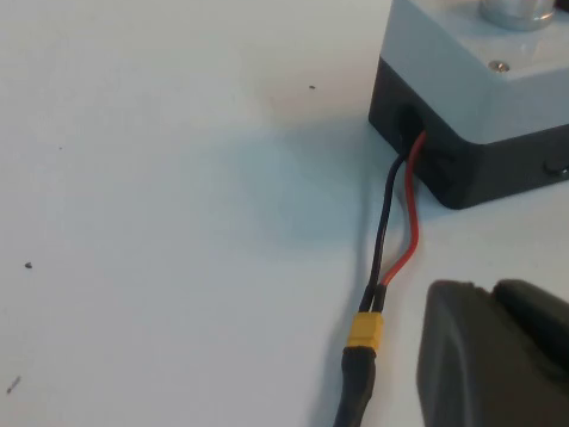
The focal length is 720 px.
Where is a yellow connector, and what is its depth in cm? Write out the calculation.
Pixel: (365, 334)
Edges: (350, 327), (382, 333)
Size in the image = sqrt((382 - 350)^2 + (333 - 327)^2) = 33 px
True size ≈ 1.1 cm
Distance from the camera = focal length * true size / size in the image = 720 * 1.1 / 33 = 24.0 cm
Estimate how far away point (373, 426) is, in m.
0.232
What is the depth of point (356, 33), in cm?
40.5
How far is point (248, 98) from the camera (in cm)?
36.2
